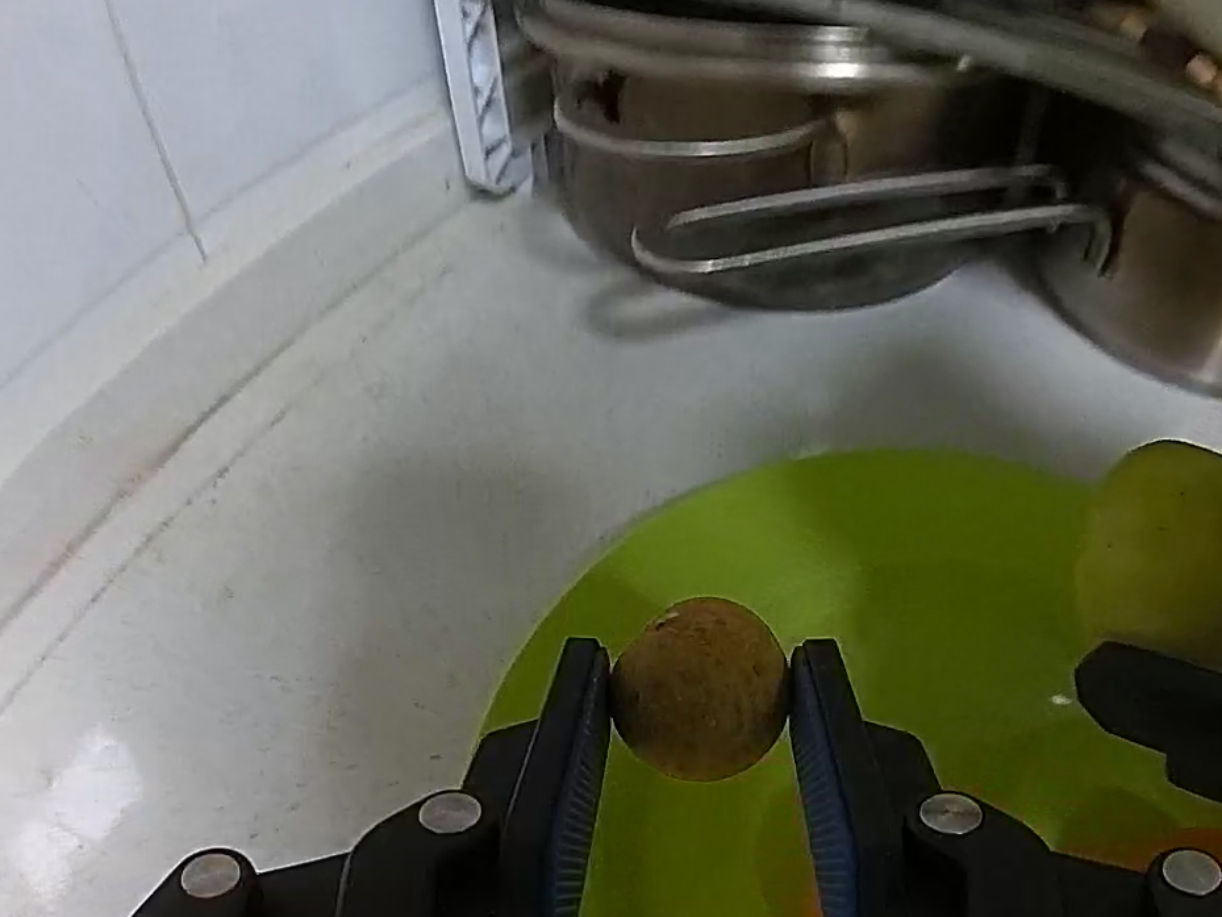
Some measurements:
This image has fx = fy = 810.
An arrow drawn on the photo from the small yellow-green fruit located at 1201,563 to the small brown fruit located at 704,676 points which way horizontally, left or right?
left

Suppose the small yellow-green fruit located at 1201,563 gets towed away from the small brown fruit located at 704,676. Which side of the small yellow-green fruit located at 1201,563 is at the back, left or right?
left

